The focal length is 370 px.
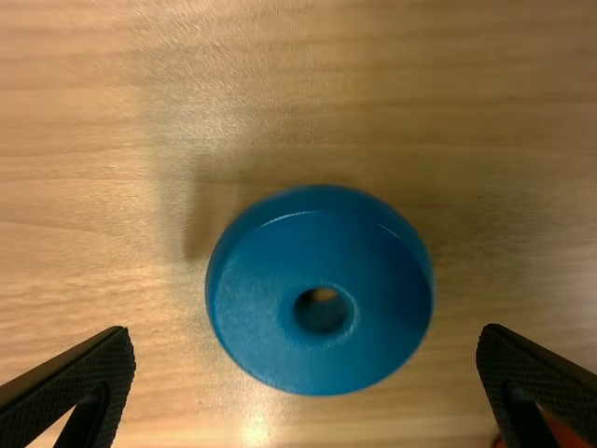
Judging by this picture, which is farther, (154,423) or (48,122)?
(154,423)

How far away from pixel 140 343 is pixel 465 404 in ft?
0.414

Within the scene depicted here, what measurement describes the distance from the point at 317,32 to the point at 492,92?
0.165 ft

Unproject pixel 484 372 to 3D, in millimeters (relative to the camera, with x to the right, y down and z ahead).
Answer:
(40, 33, 79)

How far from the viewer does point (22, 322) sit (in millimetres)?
131

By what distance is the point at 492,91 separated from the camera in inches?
3.90

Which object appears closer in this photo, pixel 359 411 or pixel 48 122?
pixel 48 122

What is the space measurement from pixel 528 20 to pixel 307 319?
0.329 feet

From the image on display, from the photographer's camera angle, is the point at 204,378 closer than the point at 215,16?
No

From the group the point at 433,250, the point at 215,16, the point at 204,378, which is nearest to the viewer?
the point at 215,16

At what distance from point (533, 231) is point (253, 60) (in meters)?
0.099

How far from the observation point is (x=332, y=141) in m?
0.105

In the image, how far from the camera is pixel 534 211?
0.366 ft

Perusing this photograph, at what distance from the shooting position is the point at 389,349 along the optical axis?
10.7cm

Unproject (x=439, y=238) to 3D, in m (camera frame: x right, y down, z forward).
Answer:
(0.044, 0.005, 0.116)

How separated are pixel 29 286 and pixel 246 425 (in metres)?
0.097

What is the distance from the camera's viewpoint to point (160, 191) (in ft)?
0.366

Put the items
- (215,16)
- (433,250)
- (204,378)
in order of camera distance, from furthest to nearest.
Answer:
(204,378) → (433,250) → (215,16)

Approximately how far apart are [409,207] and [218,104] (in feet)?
0.210

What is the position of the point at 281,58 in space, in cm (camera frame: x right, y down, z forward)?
(-0.5, -4.4, 9.7)

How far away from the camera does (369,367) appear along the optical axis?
11.0 centimetres

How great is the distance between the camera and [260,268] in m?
0.099

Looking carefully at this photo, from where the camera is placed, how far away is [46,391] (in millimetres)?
61
